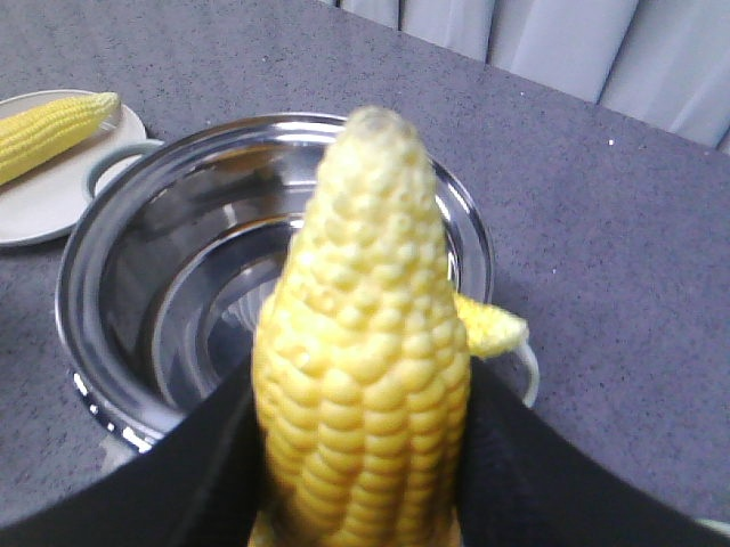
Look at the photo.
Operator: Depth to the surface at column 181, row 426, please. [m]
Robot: 0.086
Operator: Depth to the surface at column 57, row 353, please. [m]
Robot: 0.414
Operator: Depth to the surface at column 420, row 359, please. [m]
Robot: 0.088
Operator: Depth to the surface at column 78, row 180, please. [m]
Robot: 0.514
